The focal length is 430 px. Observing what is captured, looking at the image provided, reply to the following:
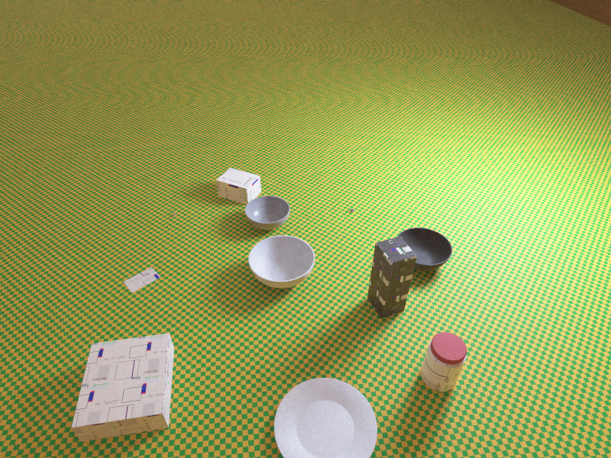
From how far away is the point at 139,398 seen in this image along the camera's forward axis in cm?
88.1

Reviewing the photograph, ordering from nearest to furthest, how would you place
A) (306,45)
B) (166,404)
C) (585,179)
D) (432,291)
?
(166,404) → (432,291) → (585,179) → (306,45)

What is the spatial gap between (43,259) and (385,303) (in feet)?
3.248

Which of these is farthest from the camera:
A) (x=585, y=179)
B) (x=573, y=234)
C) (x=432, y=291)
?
(x=585, y=179)

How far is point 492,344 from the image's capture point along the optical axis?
105.4 cm

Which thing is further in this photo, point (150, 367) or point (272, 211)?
point (272, 211)

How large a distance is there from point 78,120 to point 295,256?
4.379 ft

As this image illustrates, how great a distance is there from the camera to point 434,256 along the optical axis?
4.196 ft

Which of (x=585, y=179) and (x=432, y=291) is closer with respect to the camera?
(x=432, y=291)

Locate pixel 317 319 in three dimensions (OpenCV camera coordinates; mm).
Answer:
(30, 232, 1110)

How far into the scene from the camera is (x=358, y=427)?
89.2 centimetres

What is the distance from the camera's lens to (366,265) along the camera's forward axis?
1.259m

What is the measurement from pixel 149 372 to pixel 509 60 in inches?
102.02

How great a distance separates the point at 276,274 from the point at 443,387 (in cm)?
52.3

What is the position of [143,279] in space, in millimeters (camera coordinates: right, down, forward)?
(-454, 142, 1211)

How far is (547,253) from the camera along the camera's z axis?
1.301 metres

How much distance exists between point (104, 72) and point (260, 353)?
2042 mm

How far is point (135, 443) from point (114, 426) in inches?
2.22

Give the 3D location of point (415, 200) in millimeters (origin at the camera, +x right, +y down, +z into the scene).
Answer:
(380, -99, 1501)

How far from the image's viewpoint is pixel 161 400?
0.878m

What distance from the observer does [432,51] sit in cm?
267.4

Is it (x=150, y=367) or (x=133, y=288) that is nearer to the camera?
(x=150, y=367)

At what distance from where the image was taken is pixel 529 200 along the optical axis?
1.503m
